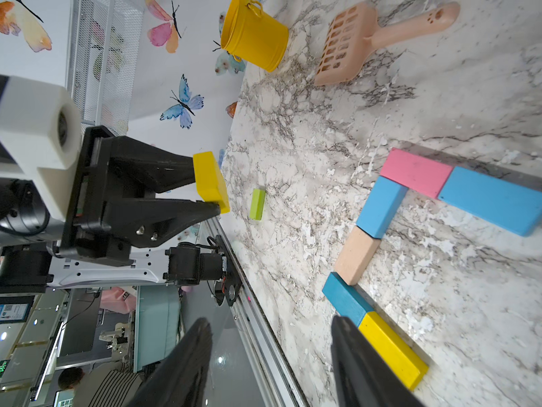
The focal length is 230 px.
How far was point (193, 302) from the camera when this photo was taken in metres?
0.795

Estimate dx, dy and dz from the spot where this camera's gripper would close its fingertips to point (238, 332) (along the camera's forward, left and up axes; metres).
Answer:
(0.400, 0.068, -0.211)

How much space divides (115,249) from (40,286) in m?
0.362

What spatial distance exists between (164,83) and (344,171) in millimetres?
589

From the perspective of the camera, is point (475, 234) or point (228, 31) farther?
point (228, 31)

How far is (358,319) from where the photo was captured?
0.816 feet

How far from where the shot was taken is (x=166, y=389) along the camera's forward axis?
61 mm

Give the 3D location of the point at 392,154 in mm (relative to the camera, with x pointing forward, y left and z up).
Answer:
(238, -126, 48)

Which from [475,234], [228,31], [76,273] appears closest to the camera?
[475,234]

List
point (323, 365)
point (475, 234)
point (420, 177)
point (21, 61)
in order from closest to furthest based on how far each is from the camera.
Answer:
point (475, 234), point (420, 177), point (323, 365), point (21, 61)

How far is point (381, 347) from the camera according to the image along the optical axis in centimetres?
22.4

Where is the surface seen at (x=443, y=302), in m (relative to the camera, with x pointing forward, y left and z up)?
(0.201, -0.148, -0.079)

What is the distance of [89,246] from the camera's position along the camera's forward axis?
0.149m

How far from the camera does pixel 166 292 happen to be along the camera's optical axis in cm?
83.2

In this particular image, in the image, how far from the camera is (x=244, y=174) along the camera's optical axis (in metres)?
0.576

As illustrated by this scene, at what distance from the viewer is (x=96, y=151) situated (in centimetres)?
15.7

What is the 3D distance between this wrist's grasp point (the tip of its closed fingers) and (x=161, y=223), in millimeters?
108

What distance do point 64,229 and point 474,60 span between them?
0.340 metres

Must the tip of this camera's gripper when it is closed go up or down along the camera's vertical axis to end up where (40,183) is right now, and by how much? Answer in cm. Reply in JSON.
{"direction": "up", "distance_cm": 6.0}

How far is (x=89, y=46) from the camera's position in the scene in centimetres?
51.7

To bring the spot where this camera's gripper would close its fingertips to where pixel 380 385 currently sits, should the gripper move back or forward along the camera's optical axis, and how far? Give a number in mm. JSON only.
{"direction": "back", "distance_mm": 32}

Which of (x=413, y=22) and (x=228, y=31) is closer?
(x=413, y=22)

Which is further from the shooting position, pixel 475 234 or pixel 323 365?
pixel 323 365

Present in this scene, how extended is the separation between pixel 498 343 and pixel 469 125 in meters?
0.161

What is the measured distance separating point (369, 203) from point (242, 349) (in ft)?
1.292

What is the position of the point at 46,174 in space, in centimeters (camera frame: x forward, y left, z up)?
(11.6, 11.8, 1.4)

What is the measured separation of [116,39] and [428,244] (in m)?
0.720
